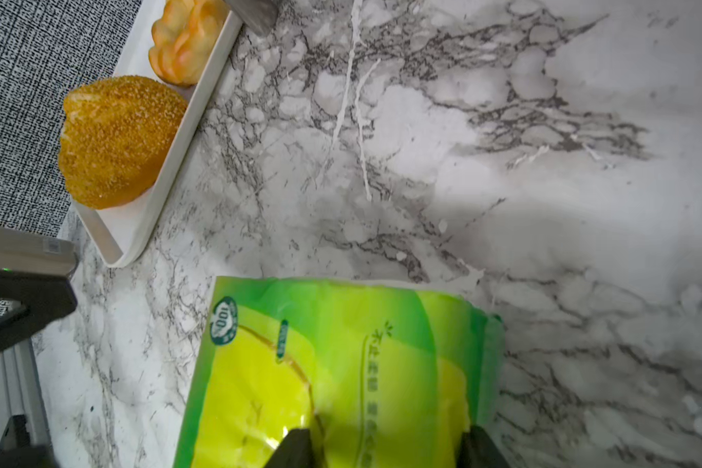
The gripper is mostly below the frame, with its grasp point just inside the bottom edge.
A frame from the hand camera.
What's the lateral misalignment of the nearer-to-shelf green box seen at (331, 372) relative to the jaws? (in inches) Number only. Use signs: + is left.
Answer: +0.6
